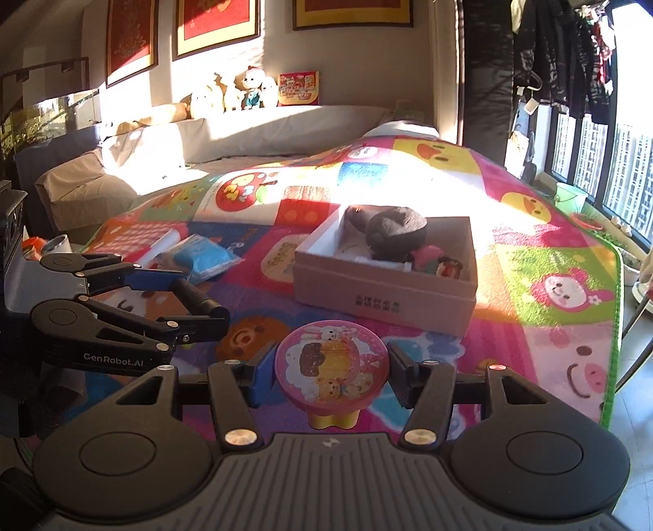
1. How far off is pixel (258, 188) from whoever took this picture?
~0.599 m.
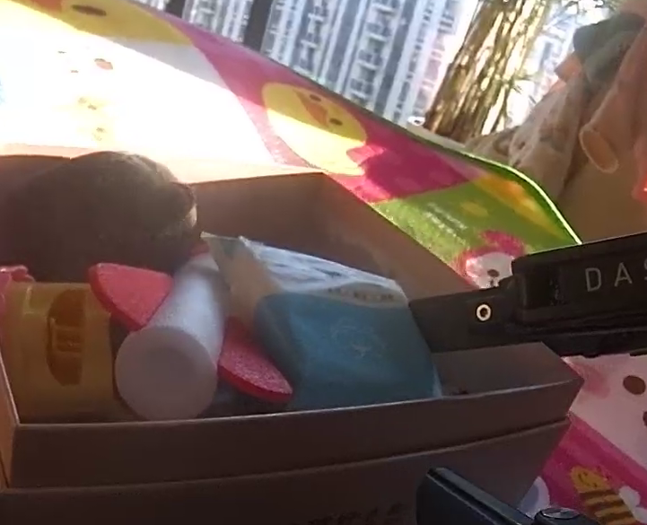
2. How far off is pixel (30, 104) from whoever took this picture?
~0.369 m.
